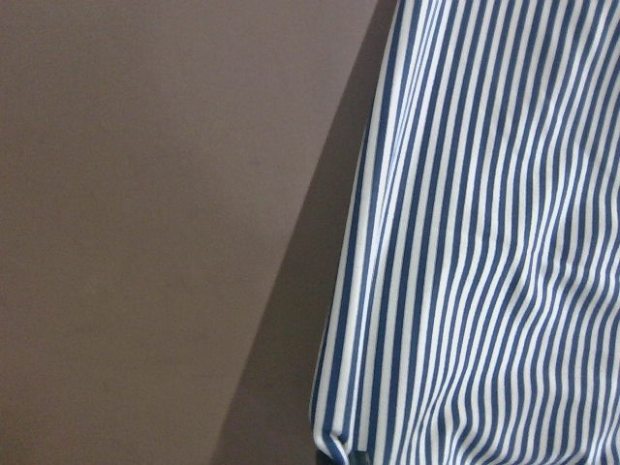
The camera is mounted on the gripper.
Is the spot at pixel (504, 348) less than 40 cm out from the lens? (Y/N) Y
How much is the distance from the spot at pixel (141, 387) to the spot at pixel (95, 287)? Give it in centimetres. Leave out the unit. 4.4
distance from camera to the spot at pixel (359, 201)? Give it in centimetres. Leave out the unit. 18.8
How much distance separates the camera from the spot at pixel (445, 360)? Give it in centimetres. Leave out the unit. 19.8
How far is the spot at pixel (359, 201) located from the spot at pixel (445, 360)? Give it in centimetres. Leave out the unit. 8.0
What's the camera's distance to the spot at pixel (557, 57)? Give it in centimetres. Leave out the unit. 20.2
In the actual world, the spot at pixel (557, 57) is how far from the spot at pixel (180, 447)? Give it in centimetres. Leave out the unit. 23.5
Can you tell how far the spot at pixel (180, 447) is from the camera? Give it in centimetres. Leave out the unit. 18.6
